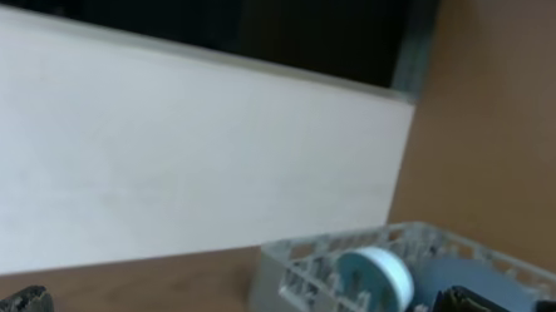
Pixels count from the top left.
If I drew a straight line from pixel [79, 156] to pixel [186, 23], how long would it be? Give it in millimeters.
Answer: 279mm
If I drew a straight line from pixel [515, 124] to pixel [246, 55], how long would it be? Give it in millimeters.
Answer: 600mm
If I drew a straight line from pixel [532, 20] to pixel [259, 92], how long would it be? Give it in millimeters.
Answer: 602mm
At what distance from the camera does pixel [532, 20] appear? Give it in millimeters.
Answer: 900mm
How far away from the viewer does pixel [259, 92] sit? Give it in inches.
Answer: 30.8in
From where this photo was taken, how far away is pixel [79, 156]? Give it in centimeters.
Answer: 59.1cm
